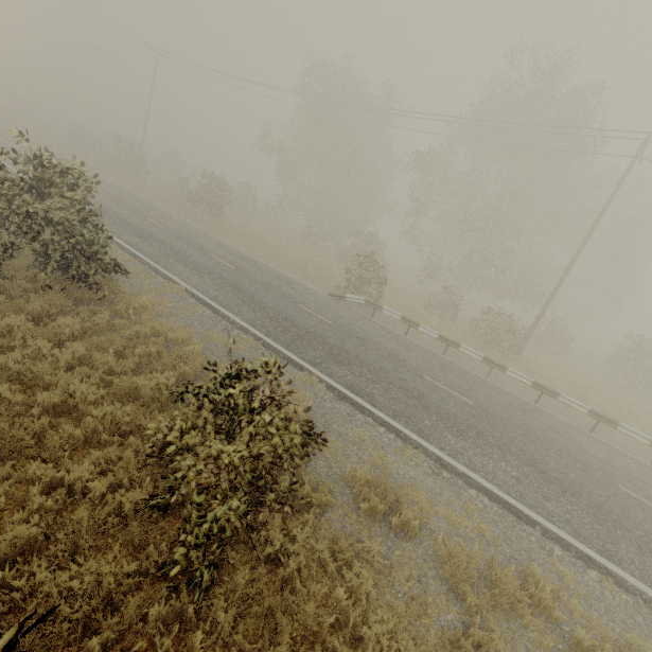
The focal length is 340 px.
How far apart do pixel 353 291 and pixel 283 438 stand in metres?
15.8

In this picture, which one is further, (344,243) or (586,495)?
(344,243)

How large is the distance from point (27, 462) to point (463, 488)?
25.9 ft

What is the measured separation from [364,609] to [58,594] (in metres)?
3.47

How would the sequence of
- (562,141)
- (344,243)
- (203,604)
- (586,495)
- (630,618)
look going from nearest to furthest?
1. (203,604)
2. (630,618)
3. (586,495)
4. (562,141)
5. (344,243)

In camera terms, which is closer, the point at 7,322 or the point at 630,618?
the point at 630,618

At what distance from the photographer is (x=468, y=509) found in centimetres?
682

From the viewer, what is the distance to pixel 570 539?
6.86 m

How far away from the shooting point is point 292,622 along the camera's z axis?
431cm

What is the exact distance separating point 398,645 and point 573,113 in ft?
92.8

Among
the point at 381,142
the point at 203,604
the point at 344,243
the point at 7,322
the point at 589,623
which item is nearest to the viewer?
the point at 203,604

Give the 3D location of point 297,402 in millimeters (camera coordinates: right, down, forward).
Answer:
(-690, 1858, 8329)

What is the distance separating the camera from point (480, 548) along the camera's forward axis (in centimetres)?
609

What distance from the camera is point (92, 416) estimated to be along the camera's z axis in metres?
5.95

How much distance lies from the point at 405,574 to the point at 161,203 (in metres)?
29.1

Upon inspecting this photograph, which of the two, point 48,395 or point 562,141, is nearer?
point 48,395

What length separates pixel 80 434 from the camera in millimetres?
5437

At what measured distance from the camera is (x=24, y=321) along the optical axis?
738 cm

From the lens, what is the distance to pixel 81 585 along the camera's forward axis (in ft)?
11.6

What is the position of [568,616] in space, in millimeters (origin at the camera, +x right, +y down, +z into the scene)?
(3886, 4638, 5433)

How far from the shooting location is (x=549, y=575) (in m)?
6.06

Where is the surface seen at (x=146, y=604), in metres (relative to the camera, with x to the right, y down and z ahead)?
(-1.95, 3.04, 3.78)

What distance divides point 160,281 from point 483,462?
11.5 meters
